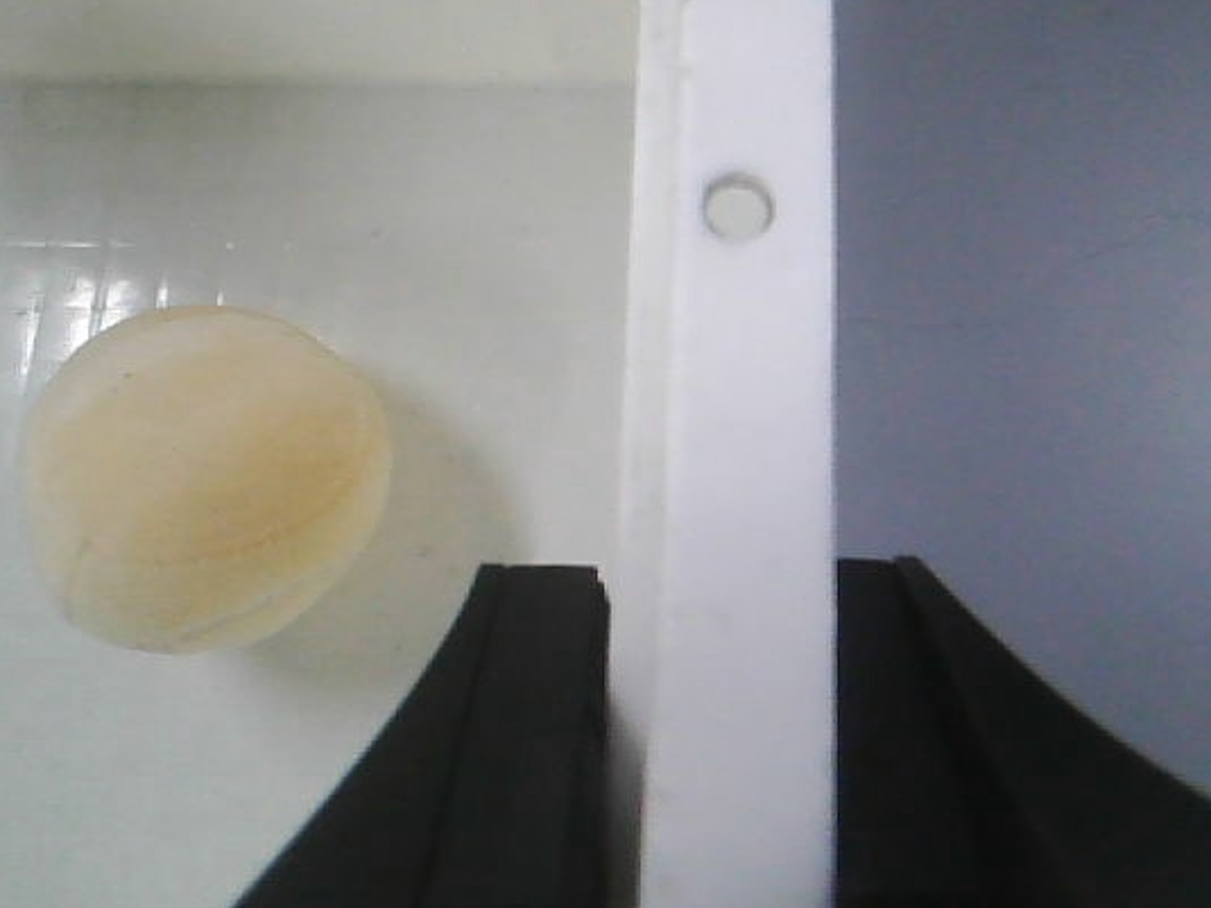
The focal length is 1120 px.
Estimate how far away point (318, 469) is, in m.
0.266
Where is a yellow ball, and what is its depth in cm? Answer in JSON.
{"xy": [207, 451], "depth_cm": 24.9}
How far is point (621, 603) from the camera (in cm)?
9.5
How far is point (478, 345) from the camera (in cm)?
31.5
